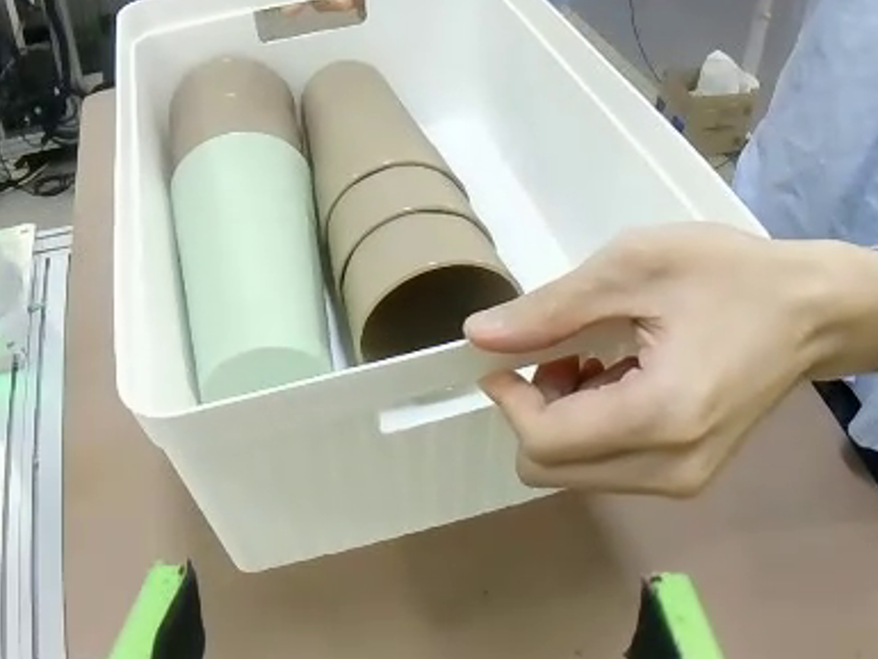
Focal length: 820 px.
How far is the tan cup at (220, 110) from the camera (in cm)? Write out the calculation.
Real size ≈ 8.2 cm
Endpoints: (170, 117), (292, 102)
Apparent size = √((292 − 170)² + (117 − 102)²) = 123 px
Distance from the camera = focal length × real size / apparent size = 820 × 8.2 / 123 = 54.7 cm
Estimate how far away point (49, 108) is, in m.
2.517
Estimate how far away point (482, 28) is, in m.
0.561
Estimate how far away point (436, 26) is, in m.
0.570
